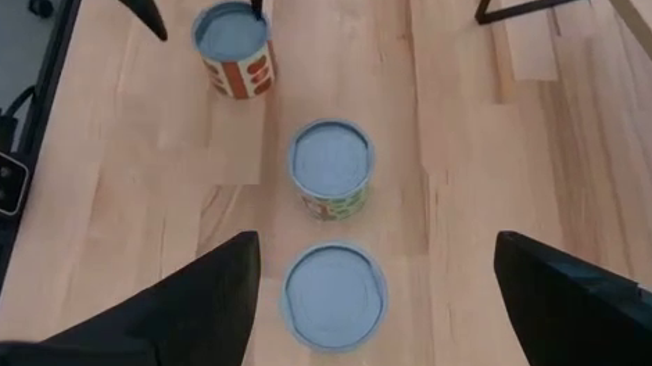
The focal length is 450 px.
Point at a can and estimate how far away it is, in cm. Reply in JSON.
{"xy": [232, 43], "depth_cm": 37.4}
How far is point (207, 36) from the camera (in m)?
0.377
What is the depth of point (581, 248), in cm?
36.4
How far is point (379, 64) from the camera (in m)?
0.427
